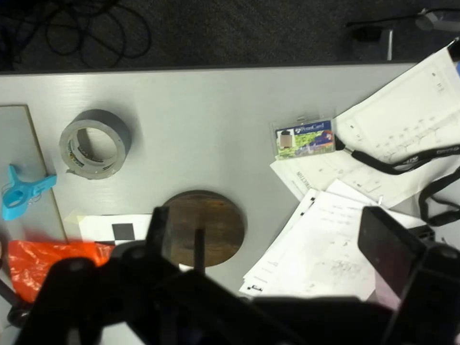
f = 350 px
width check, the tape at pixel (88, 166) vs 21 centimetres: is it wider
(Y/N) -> N
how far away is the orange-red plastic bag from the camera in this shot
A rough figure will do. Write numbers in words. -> sixty-six centimetres
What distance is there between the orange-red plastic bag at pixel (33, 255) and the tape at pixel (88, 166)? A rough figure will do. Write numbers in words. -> twenty-three centimetres
